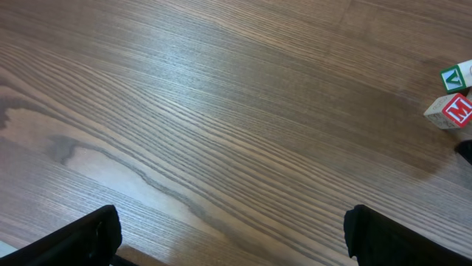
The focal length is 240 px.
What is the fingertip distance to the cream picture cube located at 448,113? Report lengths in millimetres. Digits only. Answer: 309
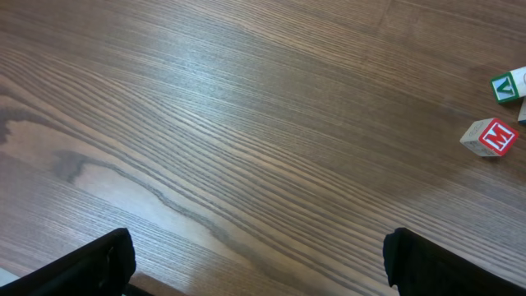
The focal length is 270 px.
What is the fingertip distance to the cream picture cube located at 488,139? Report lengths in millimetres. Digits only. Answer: 300
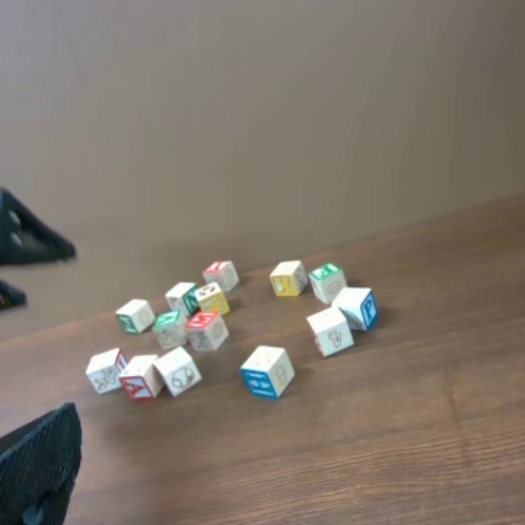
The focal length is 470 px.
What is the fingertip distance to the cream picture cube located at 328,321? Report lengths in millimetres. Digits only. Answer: 330
